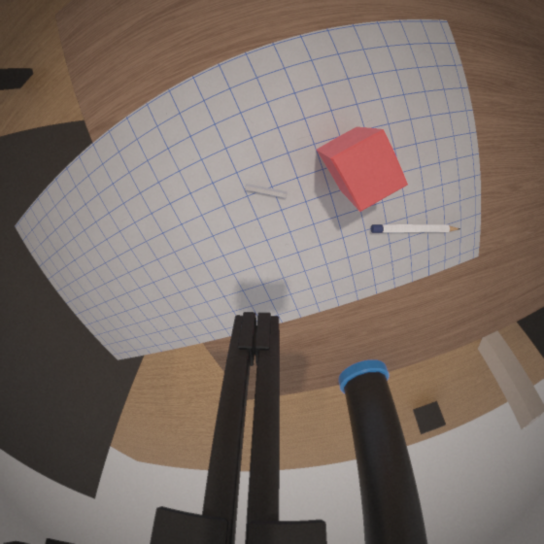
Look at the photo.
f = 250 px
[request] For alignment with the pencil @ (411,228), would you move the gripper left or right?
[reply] right
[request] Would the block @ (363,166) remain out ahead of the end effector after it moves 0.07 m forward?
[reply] Yes
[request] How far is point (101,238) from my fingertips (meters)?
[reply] 0.263
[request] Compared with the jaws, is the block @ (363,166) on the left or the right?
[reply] right
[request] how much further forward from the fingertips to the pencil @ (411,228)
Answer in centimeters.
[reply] 15.5
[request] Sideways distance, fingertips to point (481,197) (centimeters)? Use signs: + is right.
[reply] +26.3
